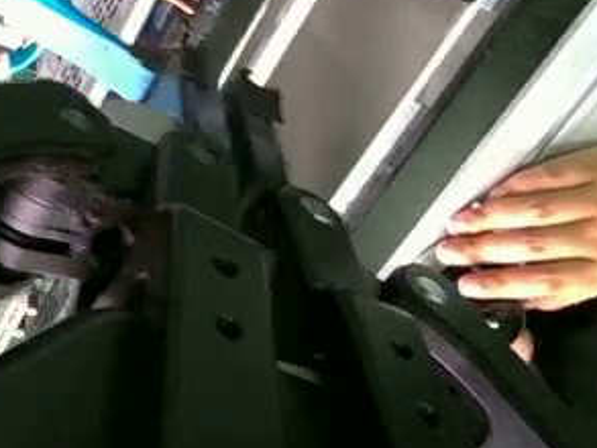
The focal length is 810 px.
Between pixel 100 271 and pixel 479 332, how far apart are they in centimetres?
5.5

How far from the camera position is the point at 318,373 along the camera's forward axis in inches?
3.93

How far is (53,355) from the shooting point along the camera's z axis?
3.06 inches

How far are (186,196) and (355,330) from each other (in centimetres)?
3.0

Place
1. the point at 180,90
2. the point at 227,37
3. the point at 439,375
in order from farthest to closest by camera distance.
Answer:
the point at 227,37 > the point at 180,90 > the point at 439,375

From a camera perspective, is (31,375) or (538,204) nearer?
(31,375)

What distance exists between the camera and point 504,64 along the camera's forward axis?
0.772 ft

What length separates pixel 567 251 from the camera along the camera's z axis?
49.5 centimetres

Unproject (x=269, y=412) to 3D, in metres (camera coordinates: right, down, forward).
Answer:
(-0.003, 0.017, 0.077)

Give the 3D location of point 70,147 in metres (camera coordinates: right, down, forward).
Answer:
(-0.030, -0.010, 0.102)

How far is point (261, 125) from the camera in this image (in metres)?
0.15

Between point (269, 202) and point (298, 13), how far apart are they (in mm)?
103

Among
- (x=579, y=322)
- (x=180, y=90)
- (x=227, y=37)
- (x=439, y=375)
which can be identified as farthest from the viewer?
(x=579, y=322)

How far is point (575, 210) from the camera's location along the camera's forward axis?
1.623ft

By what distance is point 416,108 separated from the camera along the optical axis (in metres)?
0.24

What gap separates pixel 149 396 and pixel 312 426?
2.1 centimetres

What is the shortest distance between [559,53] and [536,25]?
26.2cm

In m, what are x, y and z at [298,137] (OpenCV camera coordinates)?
(-0.001, -0.035, 0.328)

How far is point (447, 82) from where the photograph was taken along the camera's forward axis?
0.24 metres

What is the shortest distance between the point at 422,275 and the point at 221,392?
0.207 ft

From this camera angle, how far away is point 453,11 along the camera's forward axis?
0.24 meters

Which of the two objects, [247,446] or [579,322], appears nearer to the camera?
[247,446]

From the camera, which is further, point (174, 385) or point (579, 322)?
point (579, 322)
